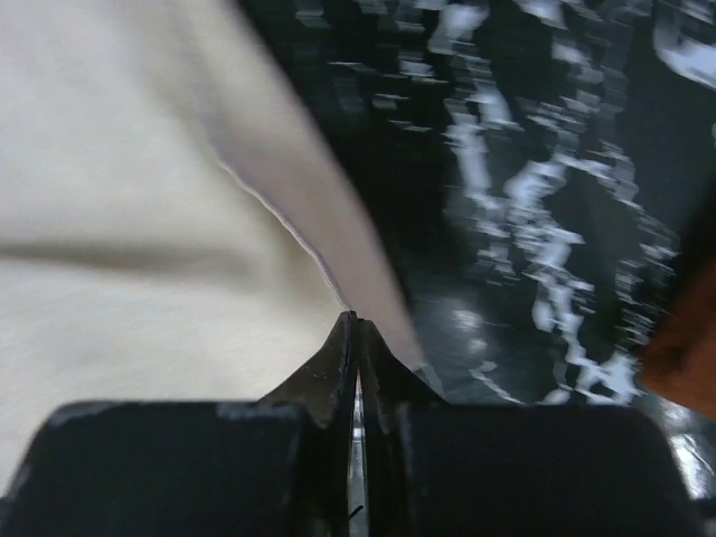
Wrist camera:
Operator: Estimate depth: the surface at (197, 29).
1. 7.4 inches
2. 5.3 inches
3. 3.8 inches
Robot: 1
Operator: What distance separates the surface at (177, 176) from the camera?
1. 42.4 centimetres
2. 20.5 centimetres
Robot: 2
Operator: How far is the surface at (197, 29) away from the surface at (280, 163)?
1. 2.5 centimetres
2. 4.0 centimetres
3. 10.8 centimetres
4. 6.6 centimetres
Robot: 4
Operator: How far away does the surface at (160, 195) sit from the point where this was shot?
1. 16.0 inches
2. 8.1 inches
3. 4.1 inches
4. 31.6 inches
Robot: 2
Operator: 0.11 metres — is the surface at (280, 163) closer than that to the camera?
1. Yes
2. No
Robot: 2
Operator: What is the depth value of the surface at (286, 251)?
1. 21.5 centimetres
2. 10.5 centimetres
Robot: 1
